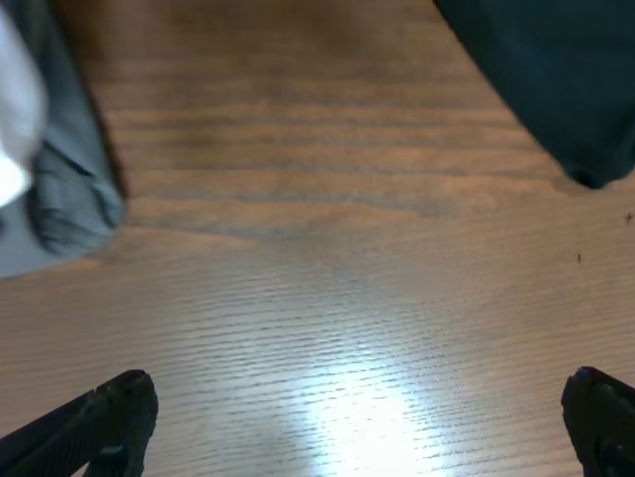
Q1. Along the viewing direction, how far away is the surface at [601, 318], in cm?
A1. 24.3 cm.

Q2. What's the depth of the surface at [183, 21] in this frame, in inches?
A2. I'd estimate 8.2 in.

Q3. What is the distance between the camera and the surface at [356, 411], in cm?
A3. 24.1 cm or so.

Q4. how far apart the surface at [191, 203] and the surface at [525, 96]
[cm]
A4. It's about 18.5 cm.

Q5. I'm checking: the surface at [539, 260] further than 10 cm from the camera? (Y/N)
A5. Y

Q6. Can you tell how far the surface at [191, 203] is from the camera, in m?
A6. Roughly 0.220 m from the viewpoint.

